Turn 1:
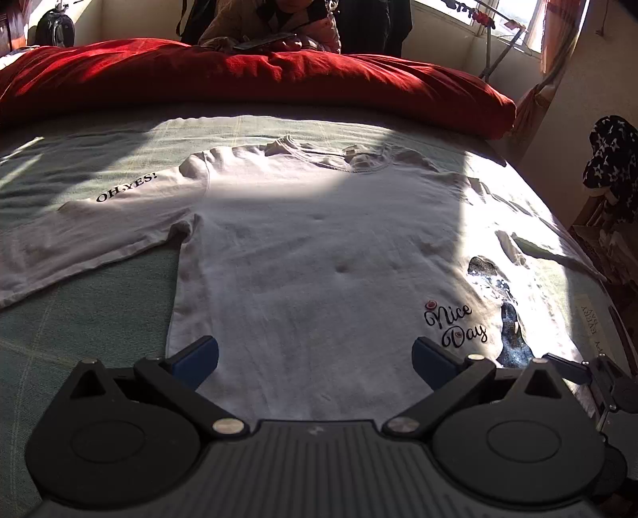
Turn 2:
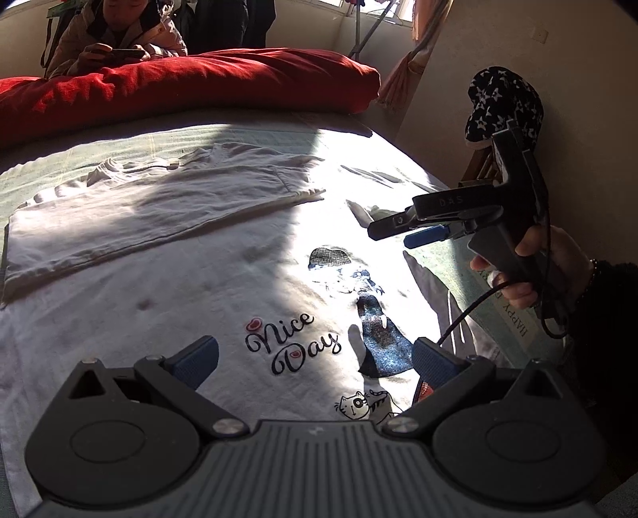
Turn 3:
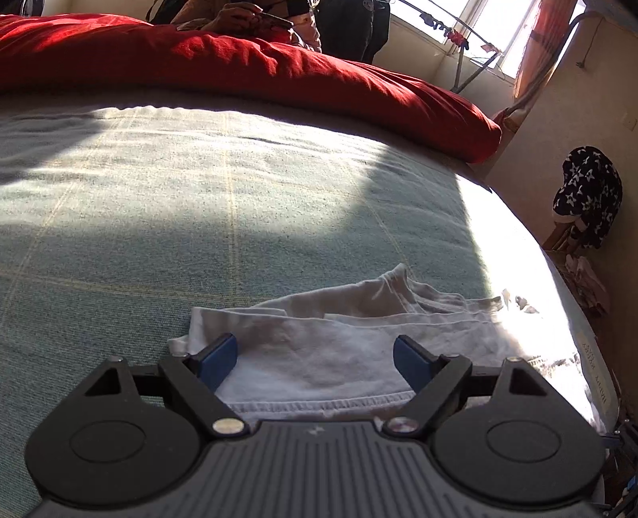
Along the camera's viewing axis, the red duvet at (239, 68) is 41 cm out.
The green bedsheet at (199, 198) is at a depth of 23 cm.
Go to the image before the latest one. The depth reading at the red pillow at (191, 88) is 50 cm.
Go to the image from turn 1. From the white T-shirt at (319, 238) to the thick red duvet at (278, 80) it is 45 cm.
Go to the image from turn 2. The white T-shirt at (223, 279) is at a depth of 25 cm.
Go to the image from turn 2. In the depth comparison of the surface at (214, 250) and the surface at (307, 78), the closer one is the surface at (214, 250).
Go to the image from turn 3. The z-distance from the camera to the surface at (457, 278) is 29 cm.
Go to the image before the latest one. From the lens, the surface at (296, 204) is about 36 cm away.
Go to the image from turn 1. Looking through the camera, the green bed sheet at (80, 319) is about 19 cm away.
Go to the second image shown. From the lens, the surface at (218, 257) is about 27 cm away.
